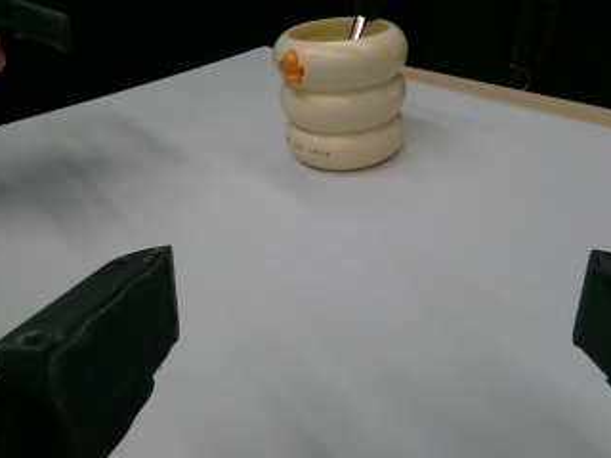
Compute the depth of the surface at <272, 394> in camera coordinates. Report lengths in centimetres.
18.8 centimetres
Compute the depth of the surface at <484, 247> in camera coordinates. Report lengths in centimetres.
24.6 centimetres
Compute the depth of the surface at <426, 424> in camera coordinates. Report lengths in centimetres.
16.7 centimetres
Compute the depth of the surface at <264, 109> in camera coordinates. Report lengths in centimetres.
46.0 centimetres
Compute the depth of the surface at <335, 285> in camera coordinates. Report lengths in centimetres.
23.7 centimetres
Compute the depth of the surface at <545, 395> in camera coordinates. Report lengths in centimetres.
16.8 centimetres
